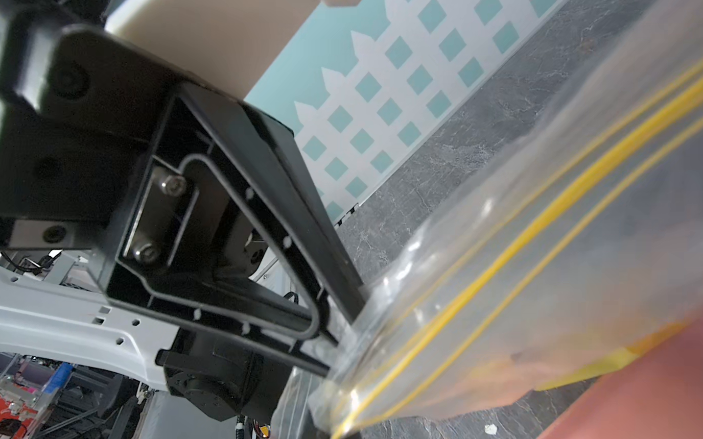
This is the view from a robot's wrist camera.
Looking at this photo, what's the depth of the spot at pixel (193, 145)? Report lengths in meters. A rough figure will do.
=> 0.09 meters.
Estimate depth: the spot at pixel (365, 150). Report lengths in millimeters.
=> Roughly 575 millimeters from the viewpoint.
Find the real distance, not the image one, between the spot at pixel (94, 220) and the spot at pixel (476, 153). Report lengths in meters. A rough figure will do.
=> Roughly 0.37 meters.
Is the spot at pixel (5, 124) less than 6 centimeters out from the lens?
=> no
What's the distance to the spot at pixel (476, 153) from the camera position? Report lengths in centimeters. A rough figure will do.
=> That's 39 centimeters.
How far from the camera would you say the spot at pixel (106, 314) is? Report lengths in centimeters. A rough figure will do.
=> I'd say 28 centimeters.
